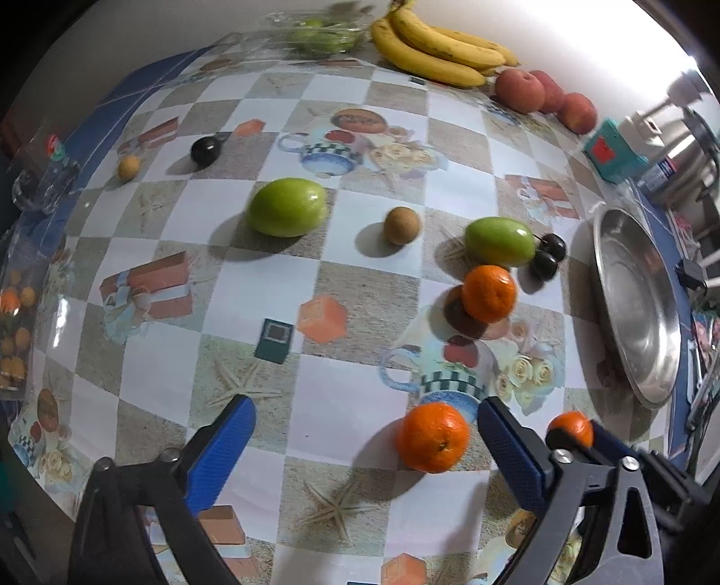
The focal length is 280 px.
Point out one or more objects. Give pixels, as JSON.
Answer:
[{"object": "yellow bananas", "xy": [439, 50]}]

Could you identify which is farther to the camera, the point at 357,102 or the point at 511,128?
the point at 511,128

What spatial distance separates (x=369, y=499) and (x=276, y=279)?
0.485 ft

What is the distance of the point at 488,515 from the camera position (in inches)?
5.50

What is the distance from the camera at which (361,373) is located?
15.9cm

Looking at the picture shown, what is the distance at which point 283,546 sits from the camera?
0.402 ft

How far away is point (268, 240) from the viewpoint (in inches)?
6.85

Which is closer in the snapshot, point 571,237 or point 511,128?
point 571,237

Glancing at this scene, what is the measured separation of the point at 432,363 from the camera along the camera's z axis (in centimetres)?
16.5

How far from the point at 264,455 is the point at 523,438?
13.6 cm

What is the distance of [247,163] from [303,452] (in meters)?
0.219

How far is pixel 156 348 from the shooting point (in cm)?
14.6

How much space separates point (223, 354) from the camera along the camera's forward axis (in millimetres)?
152

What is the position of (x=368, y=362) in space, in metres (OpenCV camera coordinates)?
(0.002, 0.027, 0.161)

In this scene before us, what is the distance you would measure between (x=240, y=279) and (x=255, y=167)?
0.101 m

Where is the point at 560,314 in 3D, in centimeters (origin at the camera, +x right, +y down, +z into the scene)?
(16.2, -0.2, 18.8)

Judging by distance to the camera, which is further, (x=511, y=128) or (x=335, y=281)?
(x=511, y=128)

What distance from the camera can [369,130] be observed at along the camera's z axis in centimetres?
21.0
